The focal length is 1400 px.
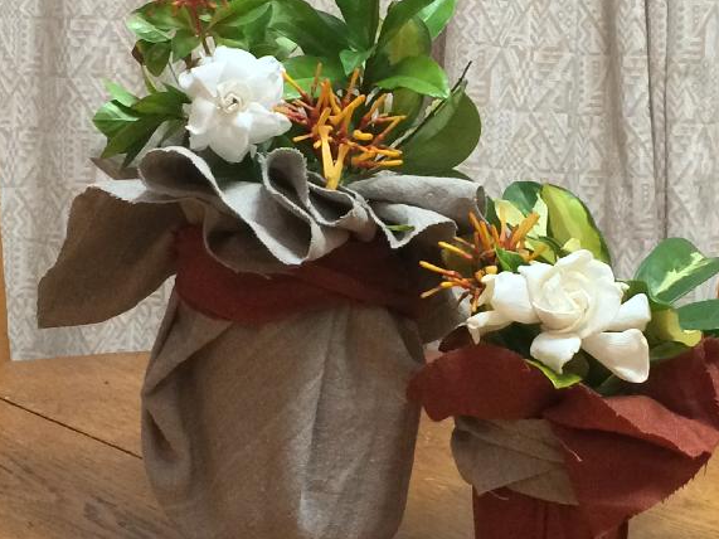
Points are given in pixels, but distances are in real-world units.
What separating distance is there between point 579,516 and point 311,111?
0.24 metres

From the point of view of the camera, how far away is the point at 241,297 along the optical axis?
702 mm

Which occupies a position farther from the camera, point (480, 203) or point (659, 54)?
point (659, 54)

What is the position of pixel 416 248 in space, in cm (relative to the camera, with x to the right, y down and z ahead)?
(3, -1, 72)

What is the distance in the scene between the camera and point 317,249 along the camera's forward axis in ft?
2.17

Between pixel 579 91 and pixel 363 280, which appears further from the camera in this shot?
pixel 579 91

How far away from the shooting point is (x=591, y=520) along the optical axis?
2.17 ft

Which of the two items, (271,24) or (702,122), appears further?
(702,122)

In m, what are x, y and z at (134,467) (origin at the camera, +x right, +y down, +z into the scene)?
(-0.15, 0.13, 0.94)

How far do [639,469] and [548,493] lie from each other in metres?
0.05

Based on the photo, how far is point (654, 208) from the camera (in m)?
2.19

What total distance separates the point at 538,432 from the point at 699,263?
128 mm

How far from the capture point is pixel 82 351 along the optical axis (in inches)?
86.9

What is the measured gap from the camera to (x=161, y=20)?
725mm

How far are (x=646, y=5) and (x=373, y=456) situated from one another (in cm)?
161

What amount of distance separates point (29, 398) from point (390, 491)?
454 mm

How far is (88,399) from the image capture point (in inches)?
43.7

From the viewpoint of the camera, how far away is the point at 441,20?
0.75 m

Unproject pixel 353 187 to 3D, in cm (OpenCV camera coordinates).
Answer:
(0, -4, 70)

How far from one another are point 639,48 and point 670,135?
0.15 meters

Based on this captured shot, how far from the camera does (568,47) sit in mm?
2224

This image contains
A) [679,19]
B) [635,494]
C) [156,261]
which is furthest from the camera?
[679,19]

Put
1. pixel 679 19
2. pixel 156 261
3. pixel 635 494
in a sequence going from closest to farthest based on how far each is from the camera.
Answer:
1. pixel 635 494
2. pixel 156 261
3. pixel 679 19
